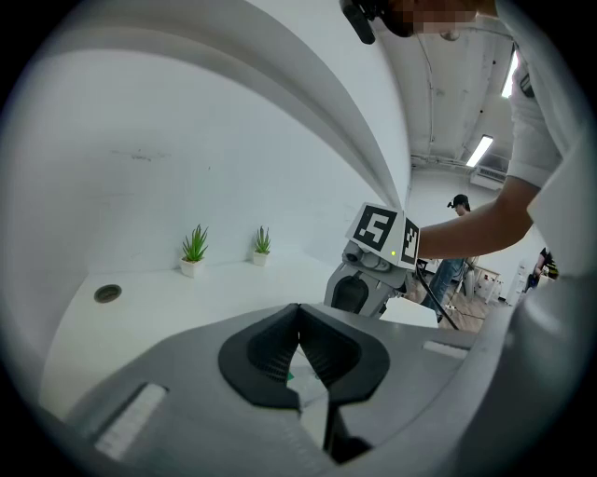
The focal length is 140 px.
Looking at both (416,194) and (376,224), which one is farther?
(416,194)

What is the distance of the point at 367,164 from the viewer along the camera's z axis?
41.99 inches

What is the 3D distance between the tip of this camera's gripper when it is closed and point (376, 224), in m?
0.131

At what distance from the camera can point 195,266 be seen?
30.5cm

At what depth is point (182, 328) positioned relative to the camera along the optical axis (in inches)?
6.69

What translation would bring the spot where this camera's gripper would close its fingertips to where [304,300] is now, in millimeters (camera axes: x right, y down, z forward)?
(8, 110, 229)

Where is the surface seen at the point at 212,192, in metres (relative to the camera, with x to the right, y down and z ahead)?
(-0.240, -0.123, 0.348)

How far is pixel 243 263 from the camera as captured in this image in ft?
1.519

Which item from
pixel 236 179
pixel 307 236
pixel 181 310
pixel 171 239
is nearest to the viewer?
pixel 181 310

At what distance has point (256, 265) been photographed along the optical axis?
0.466 meters

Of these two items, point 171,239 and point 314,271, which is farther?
point 314,271

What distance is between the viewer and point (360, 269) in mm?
197

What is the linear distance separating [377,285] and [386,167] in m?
1.255

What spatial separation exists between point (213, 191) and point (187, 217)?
3.96 inches

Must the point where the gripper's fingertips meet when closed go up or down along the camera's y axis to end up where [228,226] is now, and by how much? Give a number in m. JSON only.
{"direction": "up", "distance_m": 0.083}

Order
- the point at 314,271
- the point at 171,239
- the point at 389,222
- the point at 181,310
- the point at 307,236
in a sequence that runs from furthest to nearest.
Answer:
the point at 307,236 > the point at 314,271 > the point at 171,239 > the point at 181,310 > the point at 389,222

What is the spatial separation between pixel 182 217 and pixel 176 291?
18.6cm

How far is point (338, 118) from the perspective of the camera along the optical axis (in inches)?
23.58

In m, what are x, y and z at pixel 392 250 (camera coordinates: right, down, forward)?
(0.108, 0.016, 0.145)

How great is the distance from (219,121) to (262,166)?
191 mm

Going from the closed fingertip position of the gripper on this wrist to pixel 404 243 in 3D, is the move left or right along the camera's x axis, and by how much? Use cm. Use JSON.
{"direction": "right", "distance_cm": 11.5}

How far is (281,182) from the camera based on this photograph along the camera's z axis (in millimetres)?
508

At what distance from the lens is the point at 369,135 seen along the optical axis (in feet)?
2.188

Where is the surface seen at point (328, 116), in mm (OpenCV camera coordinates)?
(156, -616, 588)

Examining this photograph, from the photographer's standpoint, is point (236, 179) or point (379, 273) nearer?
point (379, 273)

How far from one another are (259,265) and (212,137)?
1.383 feet

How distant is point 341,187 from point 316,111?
1.507 ft
